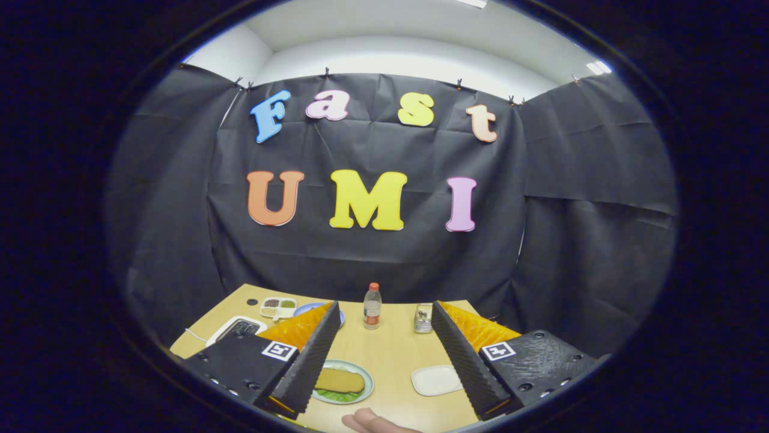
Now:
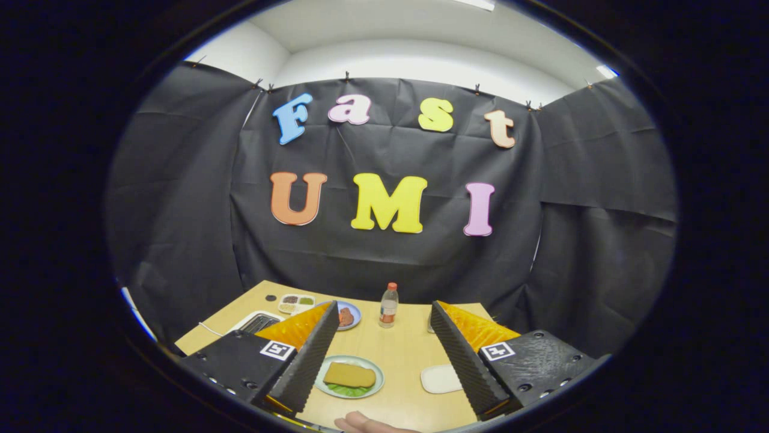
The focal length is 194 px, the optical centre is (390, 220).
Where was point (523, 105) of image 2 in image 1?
[506, 100]
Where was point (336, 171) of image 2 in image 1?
[313, 169]
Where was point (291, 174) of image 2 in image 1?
[268, 173]
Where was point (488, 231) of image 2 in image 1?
[470, 226]
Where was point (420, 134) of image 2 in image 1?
[400, 129]
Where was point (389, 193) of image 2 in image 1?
[368, 190]
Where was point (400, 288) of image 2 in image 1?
[382, 288]
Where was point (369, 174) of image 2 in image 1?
[347, 170]
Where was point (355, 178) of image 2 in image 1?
[333, 175]
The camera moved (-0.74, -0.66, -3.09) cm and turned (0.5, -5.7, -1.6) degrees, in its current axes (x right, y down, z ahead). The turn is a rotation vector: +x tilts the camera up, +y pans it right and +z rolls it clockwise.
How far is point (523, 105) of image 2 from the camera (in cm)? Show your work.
Match in image 1: (506, 100)
Lens distortion: too large to triangulate
Estimated depth: about 80.2 cm
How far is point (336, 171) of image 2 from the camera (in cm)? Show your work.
Match in image 1: (313, 169)
Lens distortion: too large to triangulate
Estimated depth: about 93.2 cm
